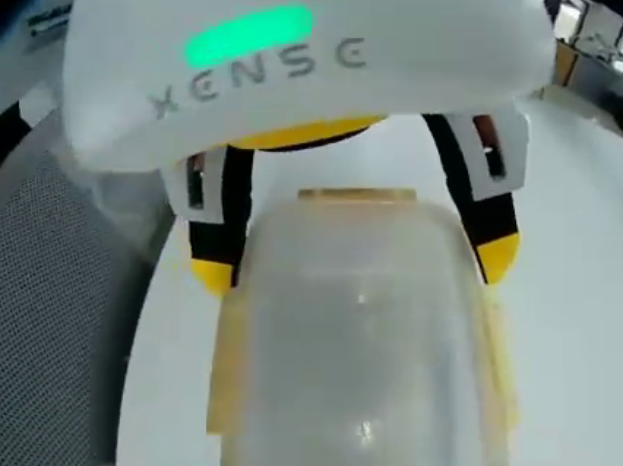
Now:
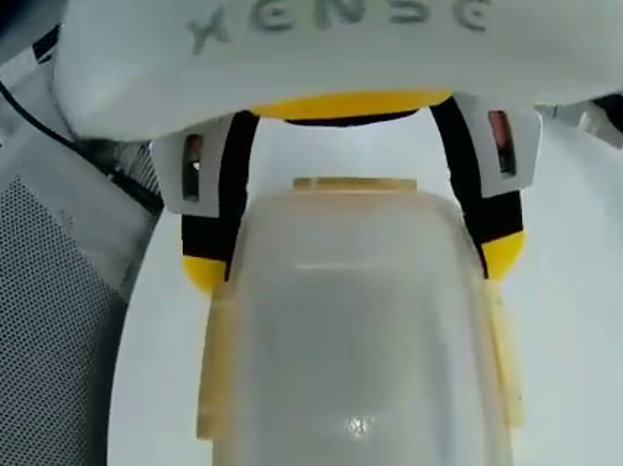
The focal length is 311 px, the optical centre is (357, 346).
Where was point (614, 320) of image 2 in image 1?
[576, 216]
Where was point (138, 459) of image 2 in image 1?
[181, 276]
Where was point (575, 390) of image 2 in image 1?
[539, 247]
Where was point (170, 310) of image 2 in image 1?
hidden
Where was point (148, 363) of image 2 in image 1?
hidden
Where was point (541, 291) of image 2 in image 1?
hidden
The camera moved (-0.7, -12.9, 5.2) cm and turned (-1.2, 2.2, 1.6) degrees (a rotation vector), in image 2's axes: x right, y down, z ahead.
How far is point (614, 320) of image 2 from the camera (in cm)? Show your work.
Same point in image 1: (576, 216)
Lens distortion: too large to triangulate
Depth by eye ≈ 20.6 cm
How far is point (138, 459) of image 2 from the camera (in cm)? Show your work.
Same point in image 1: (181, 276)
Lens distortion: too large to triangulate
Depth by eye ≈ 15.4 cm
